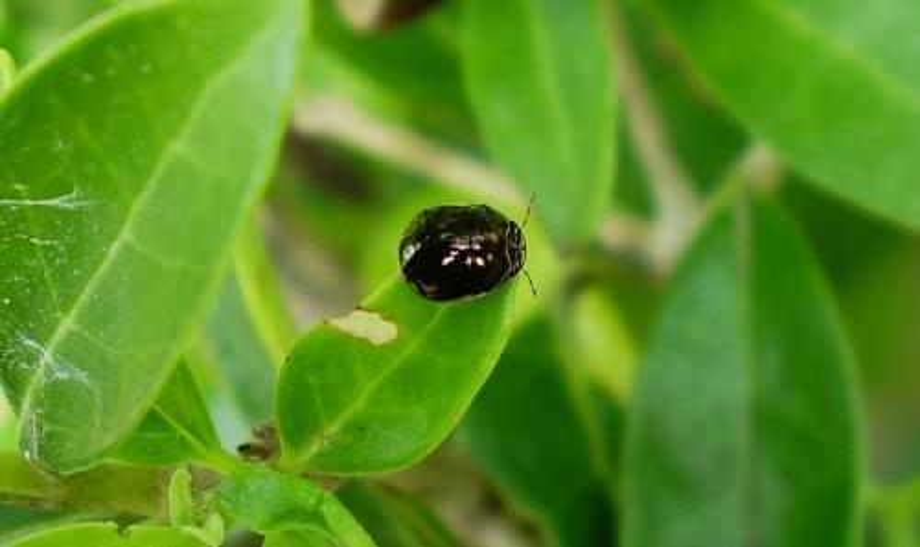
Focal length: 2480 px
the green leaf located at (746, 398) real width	0.9cm
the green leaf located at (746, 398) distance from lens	9.7cm
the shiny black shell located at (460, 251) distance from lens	7.7cm
